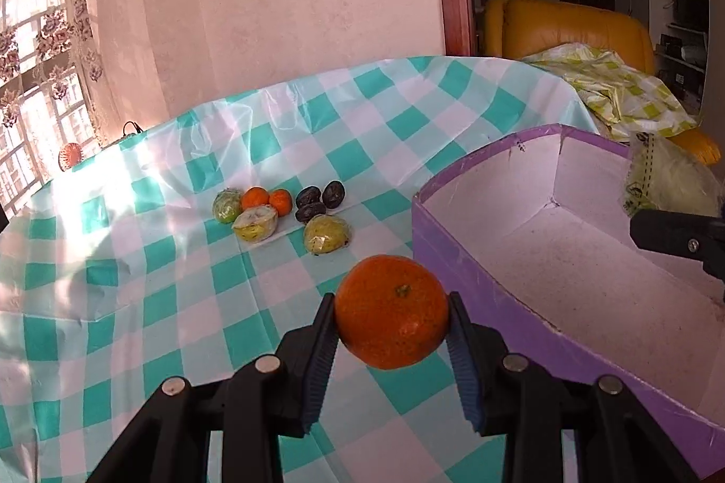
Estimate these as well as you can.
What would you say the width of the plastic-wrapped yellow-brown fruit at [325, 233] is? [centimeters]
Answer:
Looks like 5.6 cm.
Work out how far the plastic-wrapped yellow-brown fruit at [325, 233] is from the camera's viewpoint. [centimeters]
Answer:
37.3 cm.
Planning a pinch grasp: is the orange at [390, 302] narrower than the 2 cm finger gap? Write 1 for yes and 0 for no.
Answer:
0
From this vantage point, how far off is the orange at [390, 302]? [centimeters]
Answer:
It's roughly 10.0 cm from the lens.
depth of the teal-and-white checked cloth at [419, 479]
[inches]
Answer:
Estimated at 6.9 in.
